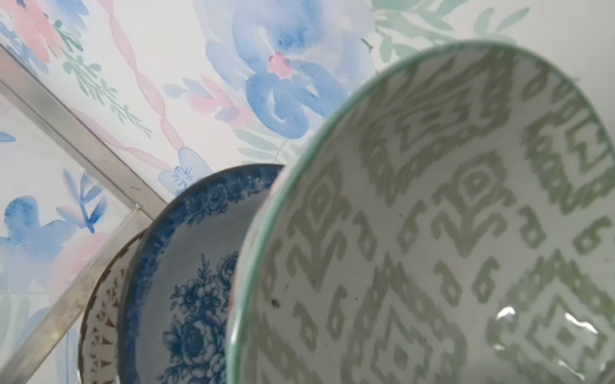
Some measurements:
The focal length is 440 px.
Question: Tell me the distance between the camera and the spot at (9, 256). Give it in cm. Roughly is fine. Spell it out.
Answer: Fifty-six centimetres.

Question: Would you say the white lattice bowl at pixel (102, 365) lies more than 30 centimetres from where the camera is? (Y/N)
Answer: N.

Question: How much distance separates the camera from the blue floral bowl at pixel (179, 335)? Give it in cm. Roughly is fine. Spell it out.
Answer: Fifteen centimetres.

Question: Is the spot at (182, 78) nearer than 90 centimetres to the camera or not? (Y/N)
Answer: Y.

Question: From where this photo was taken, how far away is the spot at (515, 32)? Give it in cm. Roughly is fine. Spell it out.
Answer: Twenty-four centimetres.

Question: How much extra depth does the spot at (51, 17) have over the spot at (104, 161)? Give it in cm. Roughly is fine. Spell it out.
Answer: Twenty-three centimetres.

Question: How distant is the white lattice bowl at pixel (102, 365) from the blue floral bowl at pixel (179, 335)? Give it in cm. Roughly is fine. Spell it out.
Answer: Four centimetres.

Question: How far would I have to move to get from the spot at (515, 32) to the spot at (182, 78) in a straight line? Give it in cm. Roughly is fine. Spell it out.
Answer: Twenty-nine centimetres.

